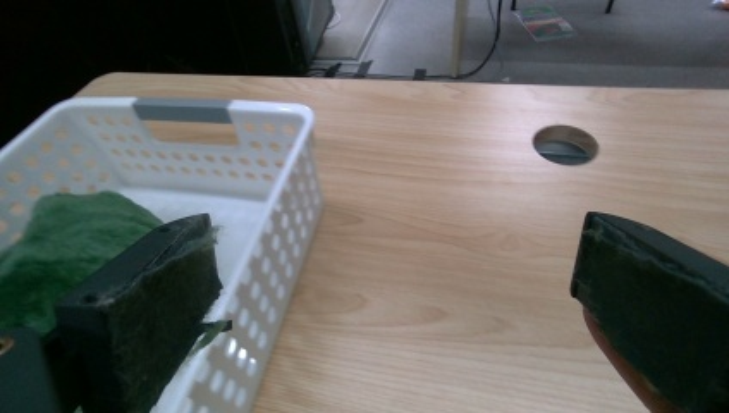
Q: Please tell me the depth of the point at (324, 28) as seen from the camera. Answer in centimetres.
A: 176.6 centimetres.
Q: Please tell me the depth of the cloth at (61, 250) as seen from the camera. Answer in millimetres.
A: 194 millimetres.
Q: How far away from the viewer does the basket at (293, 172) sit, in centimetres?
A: 21.2 centimetres.
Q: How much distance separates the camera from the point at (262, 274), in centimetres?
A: 19.3 centimetres.
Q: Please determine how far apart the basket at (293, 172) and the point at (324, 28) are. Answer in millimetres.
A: 1765 millimetres.
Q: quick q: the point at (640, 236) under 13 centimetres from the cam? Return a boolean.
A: True
